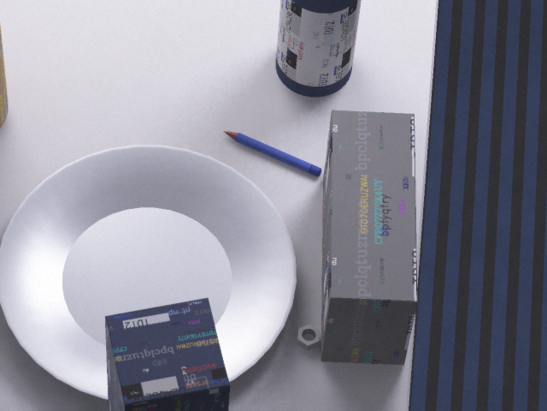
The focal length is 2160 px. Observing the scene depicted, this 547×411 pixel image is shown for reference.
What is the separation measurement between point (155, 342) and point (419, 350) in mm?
1312

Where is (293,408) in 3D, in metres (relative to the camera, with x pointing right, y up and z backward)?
(0.015, -0.150, -1.601)

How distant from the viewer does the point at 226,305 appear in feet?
5.379

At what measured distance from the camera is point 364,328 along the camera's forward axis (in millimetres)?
1577

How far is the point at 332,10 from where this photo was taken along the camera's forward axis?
165.4 cm

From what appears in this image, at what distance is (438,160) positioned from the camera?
2.836 m

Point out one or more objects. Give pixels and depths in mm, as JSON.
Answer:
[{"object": "nut", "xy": [308, 343], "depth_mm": 1620}, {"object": "plate", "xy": [143, 257], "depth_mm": 1658}]

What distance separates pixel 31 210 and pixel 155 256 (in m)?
0.102

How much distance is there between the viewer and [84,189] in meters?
1.678

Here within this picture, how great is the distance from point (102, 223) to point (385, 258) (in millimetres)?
243

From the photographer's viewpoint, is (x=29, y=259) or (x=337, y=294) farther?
(x=29, y=259)

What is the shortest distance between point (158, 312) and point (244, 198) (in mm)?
279

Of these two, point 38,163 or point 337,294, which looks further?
point 38,163

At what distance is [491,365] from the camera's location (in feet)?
8.788

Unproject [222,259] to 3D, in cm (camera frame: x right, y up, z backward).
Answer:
(-3.9, -4.2, -166.1)

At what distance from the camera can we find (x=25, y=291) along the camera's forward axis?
162.6 centimetres

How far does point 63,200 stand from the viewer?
1.671 m

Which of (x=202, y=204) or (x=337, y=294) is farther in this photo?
(x=202, y=204)
